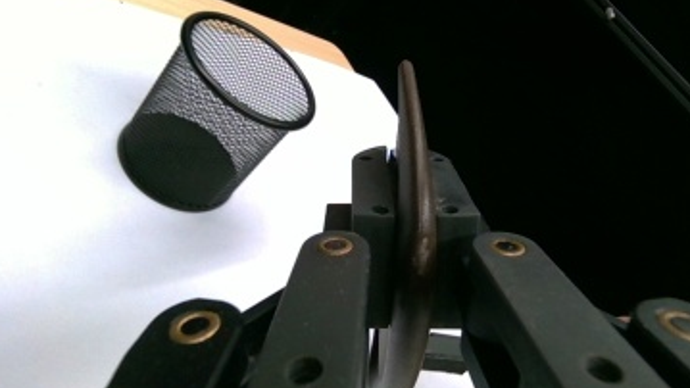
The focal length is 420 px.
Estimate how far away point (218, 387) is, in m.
0.050
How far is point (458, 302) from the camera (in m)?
0.085
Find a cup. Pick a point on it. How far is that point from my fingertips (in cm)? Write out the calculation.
Where the fingertips would meet: at (407, 191), depth ≈ 11.2 cm
Cup: at (214, 112), depth ≈ 22.4 cm
Forward = object depth - fingertip depth = 22.4 - 11.2 = 11.2 cm
Right of the fingertips ≈ -9.4 cm
Down from the fingertips ≈ -4.1 cm
Straight-line distance = sqrt(forward^2 + right^2 + down^2) = sqrt(11.2^2 + (-9.4)^2 + (-4.1)^2) = 15.2 cm
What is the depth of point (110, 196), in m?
0.245
